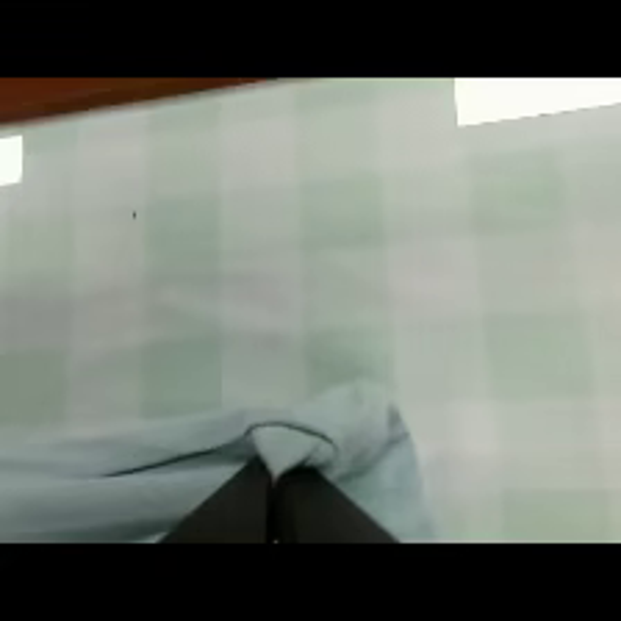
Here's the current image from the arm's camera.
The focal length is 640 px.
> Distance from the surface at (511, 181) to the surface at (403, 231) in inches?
approx. 2.1 in
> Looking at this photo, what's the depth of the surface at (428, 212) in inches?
approx. 11.4 in
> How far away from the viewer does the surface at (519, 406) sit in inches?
approx. 10.3 in
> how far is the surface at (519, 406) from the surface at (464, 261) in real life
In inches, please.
approx. 2.6 in
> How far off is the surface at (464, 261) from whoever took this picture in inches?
approx. 11.0 in
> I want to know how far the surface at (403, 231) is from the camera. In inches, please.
approx. 11.4 in
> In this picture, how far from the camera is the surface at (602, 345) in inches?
approx. 10.2 in
